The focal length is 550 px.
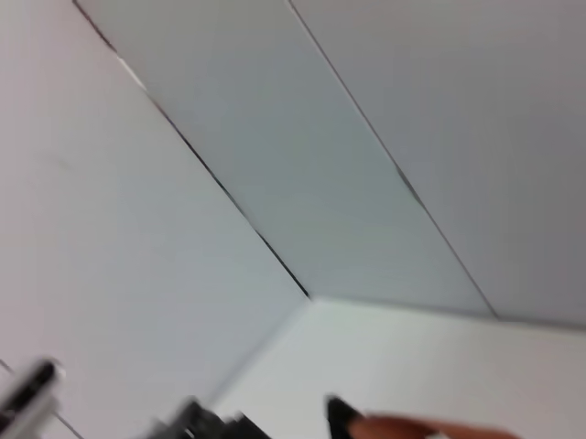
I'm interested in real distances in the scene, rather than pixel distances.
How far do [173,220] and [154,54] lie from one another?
10.08 inches

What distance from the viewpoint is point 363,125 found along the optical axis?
0.565 m

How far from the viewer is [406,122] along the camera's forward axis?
517mm

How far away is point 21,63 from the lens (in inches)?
30.62

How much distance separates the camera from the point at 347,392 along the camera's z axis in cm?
73.3

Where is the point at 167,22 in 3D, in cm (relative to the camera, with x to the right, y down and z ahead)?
(-16.3, -24.6, 69.1)

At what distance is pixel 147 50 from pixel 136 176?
19.0 cm

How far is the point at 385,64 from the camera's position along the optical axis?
486 mm

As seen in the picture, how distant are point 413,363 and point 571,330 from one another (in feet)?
0.648

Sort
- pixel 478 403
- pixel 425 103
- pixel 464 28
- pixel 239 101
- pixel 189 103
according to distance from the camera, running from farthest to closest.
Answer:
pixel 189 103, pixel 239 101, pixel 478 403, pixel 425 103, pixel 464 28

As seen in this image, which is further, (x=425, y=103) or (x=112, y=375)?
(x=112, y=375)

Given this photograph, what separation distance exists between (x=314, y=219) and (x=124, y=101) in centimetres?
34.5

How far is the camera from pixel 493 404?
56.7 cm

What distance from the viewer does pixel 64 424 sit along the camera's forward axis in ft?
2.603

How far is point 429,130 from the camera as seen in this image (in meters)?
0.504

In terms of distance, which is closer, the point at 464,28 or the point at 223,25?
the point at 464,28

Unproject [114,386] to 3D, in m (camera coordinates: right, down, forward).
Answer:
(-0.274, 0.247, 0.832)

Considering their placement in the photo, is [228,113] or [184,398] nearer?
[228,113]

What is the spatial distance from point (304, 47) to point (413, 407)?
413mm

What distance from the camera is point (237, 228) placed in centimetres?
94.3

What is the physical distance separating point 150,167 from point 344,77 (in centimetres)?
43.8

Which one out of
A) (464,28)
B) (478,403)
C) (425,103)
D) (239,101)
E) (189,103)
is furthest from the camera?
(189,103)

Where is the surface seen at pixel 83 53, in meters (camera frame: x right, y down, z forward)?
(-0.316, -0.246, 0.821)
